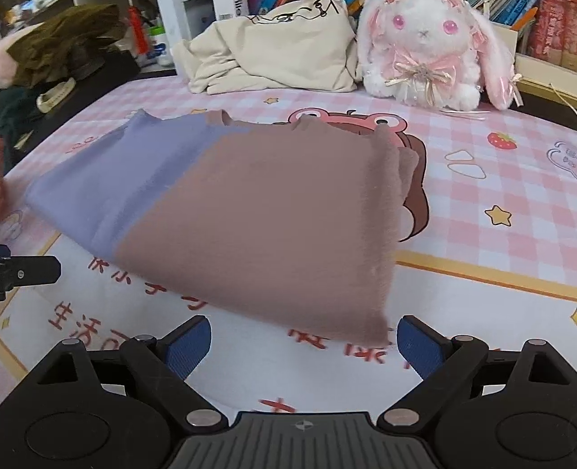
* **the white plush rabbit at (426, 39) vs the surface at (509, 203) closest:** the surface at (509, 203)
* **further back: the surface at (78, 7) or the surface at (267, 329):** the surface at (78, 7)
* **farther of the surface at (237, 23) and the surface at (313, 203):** the surface at (237, 23)
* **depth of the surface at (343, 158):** 11 inches
